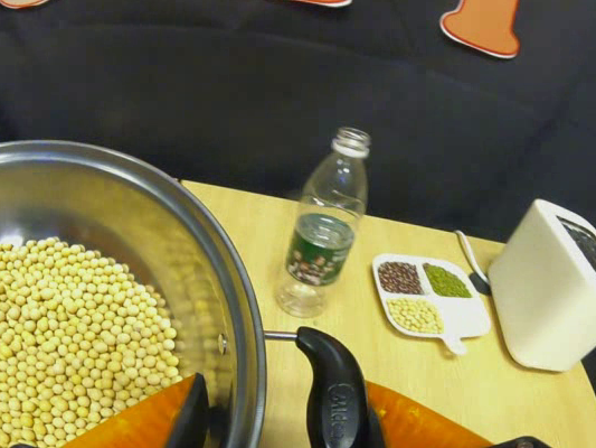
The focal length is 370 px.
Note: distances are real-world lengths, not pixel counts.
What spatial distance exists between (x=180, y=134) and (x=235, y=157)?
0.362 feet

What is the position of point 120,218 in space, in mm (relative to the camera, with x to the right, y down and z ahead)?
(-99, -3, 183)

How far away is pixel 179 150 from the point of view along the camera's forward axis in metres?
0.614

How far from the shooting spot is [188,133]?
59.5cm

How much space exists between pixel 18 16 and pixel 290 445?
797 millimetres

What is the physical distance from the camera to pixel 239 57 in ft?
1.706

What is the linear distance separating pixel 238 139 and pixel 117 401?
54.7 cm

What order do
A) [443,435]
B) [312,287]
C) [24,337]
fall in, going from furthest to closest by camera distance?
[312,287], [24,337], [443,435]

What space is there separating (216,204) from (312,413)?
498 mm

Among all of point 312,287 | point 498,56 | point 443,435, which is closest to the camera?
point 443,435

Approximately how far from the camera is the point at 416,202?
70.7cm

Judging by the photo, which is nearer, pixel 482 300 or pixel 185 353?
pixel 185 353

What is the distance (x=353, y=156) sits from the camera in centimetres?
29.5

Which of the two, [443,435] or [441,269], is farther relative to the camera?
[441,269]

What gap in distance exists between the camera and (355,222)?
0.327 metres

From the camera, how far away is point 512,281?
44.2cm

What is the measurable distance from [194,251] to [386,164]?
0.564 m

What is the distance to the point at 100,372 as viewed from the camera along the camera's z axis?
144 millimetres

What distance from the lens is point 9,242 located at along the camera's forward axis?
176 mm

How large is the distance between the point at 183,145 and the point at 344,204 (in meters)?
0.409

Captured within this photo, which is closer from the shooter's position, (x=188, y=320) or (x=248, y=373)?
(x=248, y=373)

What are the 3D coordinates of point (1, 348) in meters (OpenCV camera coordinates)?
(-0.152, 0.074, 0.128)

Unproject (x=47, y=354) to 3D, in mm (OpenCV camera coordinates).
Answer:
(-127, 77, 140)
